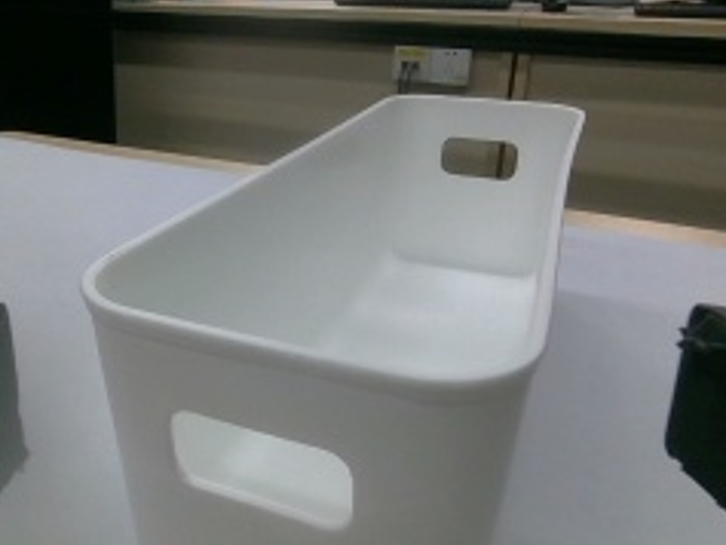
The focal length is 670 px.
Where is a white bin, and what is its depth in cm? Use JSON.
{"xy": [320, 316], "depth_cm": 30.5}
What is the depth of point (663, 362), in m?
0.308
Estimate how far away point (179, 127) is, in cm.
182.3
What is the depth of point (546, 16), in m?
1.244
